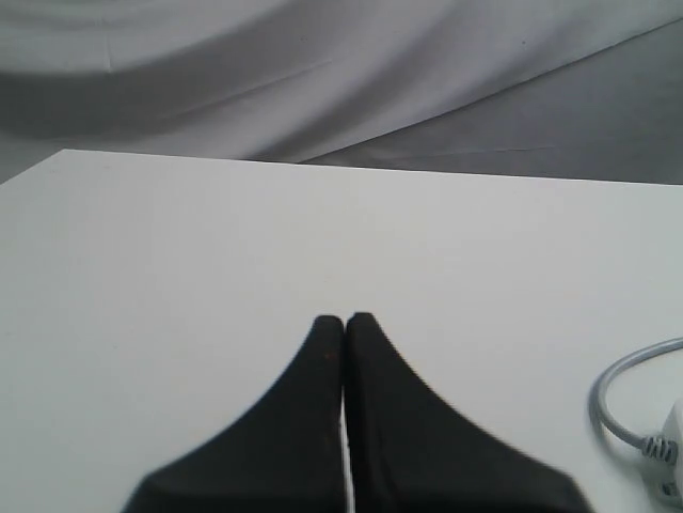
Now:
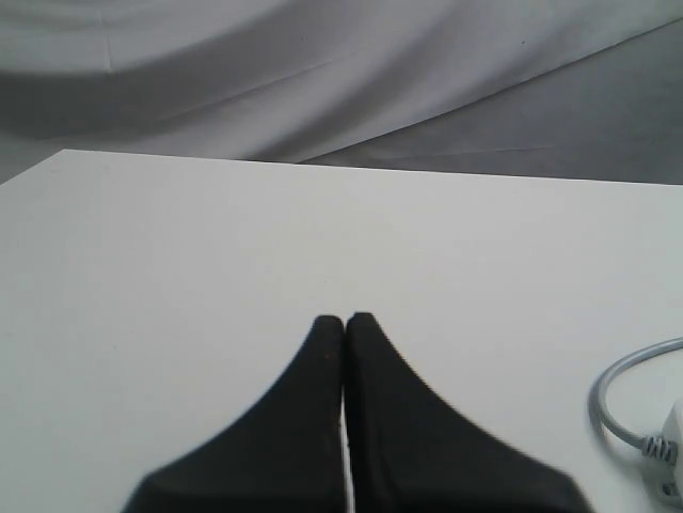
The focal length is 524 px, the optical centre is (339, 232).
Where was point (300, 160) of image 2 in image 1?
[300, 160]
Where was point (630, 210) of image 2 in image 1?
[630, 209]
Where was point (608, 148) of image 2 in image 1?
[609, 147]
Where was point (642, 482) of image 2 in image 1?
[643, 482]
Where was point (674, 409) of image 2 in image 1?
[675, 409]
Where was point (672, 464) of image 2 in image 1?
[672, 464]
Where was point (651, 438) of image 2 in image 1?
[651, 438]
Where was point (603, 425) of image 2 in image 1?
[603, 425]
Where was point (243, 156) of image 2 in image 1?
[244, 156]
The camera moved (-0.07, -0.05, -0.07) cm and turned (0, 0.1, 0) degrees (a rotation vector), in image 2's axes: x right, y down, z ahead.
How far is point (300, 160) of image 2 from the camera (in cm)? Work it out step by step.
Same point in image 1: (300, 160)
Lens distortion: small
With the camera's turn undone = (300, 160) rotated by (0, -0.1, 0) degrees = (299, 160)
Parallax in x = 299 - 300 = -1 px, too small to triangulate
Depth ~ 123.9 cm
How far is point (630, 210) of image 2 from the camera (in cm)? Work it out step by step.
Same point in image 1: (630, 209)
Lens distortion: small
With the camera's turn undone = (630, 209) rotated by (0, -0.1, 0) degrees = (629, 209)
Parallax in x = 629 - 630 = -1 px, too small to triangulate
Depth ~ 60.3 cm
